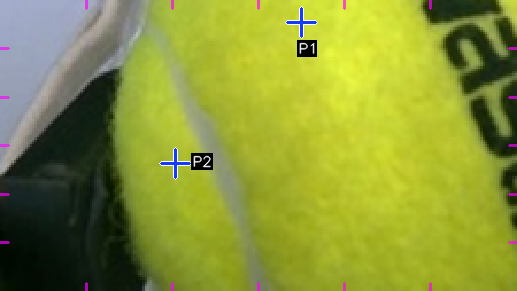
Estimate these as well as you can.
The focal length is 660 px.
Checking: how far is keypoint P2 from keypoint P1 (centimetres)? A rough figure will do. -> Close to 2 cm.
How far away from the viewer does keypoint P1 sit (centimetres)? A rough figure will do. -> Estimated at 6 cm.
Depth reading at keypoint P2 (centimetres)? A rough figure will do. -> Roughly 6 cm.
